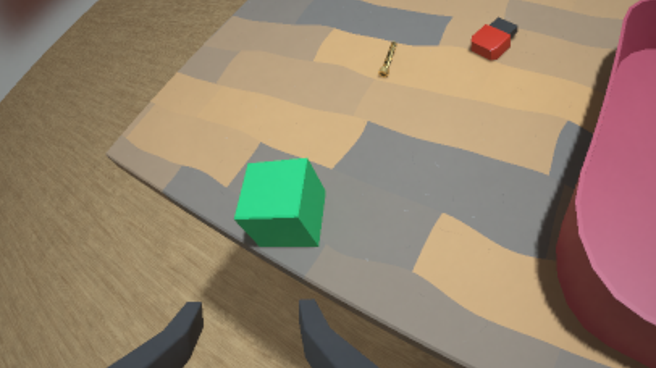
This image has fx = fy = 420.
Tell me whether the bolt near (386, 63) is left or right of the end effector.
right

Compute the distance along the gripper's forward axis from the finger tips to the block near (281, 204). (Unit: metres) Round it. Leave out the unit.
0.12

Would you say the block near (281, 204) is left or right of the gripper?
right

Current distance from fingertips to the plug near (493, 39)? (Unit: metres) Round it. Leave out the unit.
0.31

